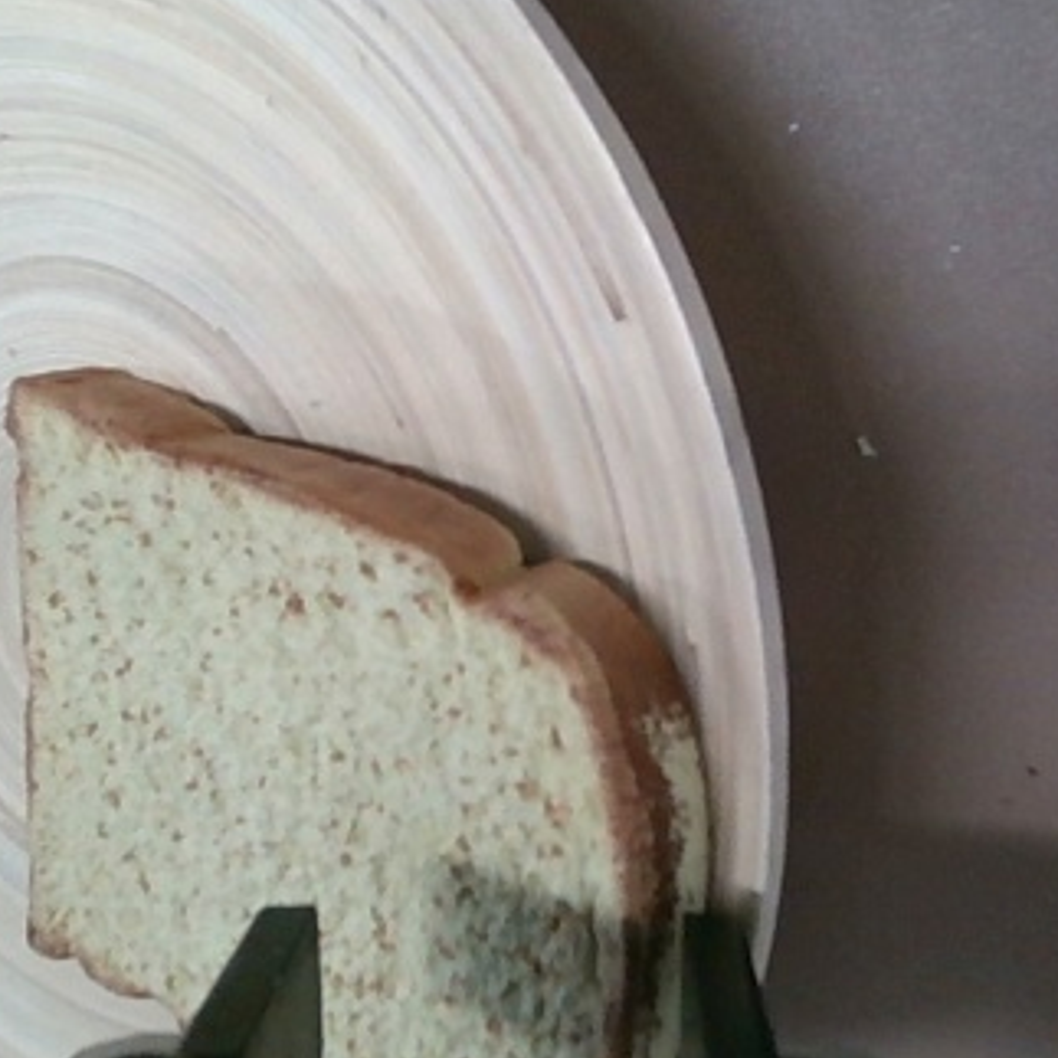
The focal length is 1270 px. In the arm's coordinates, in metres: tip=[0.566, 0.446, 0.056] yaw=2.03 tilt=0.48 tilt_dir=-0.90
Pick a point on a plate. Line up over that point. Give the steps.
Plate: pixel (27, 122)
Spot straight below the gripper: (544, 942)
Offset right in the picture ≈ -0.124 m
Offset up in the picture ≈ 0.116 m
Picture right, in the arm's axes = (cos(yaw), sin(yaw)) = (cos(2.03), sin(2.03)) = (-0.443, 0.896)
Picture up, in the arm's axes = (-sin(yaw), cos(yaw)) = (-0.896, -0.443)
Move = offset right * picture right + offset up * picture up = -0.124 * (-0.443, 0.896) + 0.116 * (-0.896, -0.443) = (-0.049, -0.162) m
Goal = tip + move = (0.566, 0.446) + (-0.049, -0.162) = (0.517, 0.284) m
Distance to move = sqrt((-0.049)^2 + (-0.162)^2) = 0.169 m
Lined up to begin with (within 0.02 m)? 0.169 >= 0.02, so no
